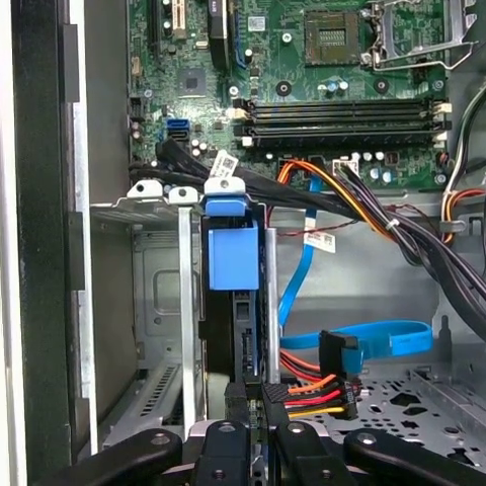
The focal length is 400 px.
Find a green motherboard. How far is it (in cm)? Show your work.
Pixel: (295, 78)
Edge pixels: (130, 92), (444, 95)
Size in the image = √((444 - 130)² + (95 - 92)²) = 314 px
True size ≈ 24.3 cm
Distance from the camera = focal length · true size / size in the image = 400 · 24.3 / 314 = 31.0 cm
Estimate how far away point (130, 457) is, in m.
0.10
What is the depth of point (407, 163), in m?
0.31
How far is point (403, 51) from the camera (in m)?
0.31
